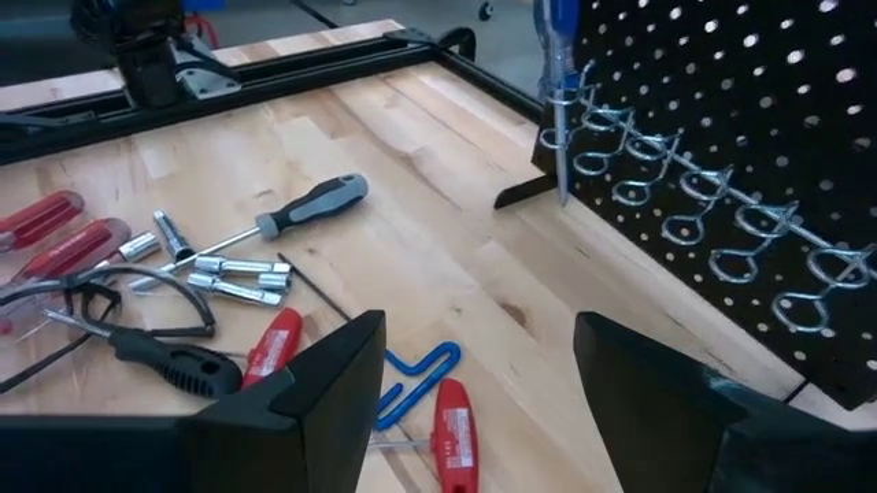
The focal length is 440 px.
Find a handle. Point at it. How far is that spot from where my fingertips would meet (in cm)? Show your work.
Where the fingertips would meet: at (483, 324), depth ≈ 10.9 cm
Handle: at (196, 369), depth ≈ 26.7 cm
Ahead = object depth - fingertip depth = 26.7 - 10.9 = 15.8 cm
Right of the fingertips ≈ -15.8 cm
Down from the fingertips ≈ 5.4 cm
Total distance = √(ahead² + right² + down²) = √(15.8² + (-15.8)² + 5.4²) = 23.0 cm
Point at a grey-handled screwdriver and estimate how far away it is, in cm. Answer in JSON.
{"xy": [343, 191], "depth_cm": 39.3}
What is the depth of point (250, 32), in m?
2.770
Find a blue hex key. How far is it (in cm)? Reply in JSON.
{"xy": [448, 348], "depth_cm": 30.8}
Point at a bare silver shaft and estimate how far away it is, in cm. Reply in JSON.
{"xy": [141, 285], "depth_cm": 33.2}
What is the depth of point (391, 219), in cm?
40.4
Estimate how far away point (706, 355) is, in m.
0.320
